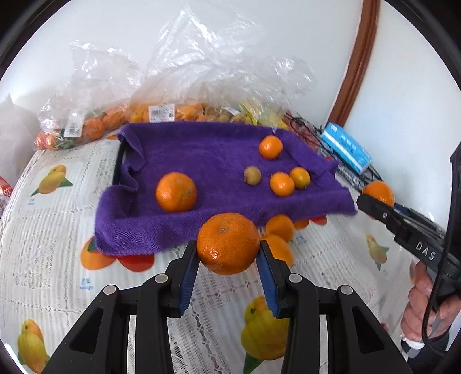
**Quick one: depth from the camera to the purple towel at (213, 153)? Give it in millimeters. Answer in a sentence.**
The camera is separated from the purple towel at (213, 153) by 284 millimeters.

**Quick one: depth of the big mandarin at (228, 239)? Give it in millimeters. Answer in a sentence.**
The camera is separated from the big mandarin at (228, 239) by 100 millimeters.

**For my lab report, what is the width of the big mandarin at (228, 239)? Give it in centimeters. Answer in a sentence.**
A grasp on the big mandarin at (228, 239) requires a jaw opening of about 3.8 centimeters.

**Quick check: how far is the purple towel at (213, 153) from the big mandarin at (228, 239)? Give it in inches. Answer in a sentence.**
Measured in 3D, the distance from the purple towel at (213, 153) to the big mandarin at (228, 239) is 8.3 inches.

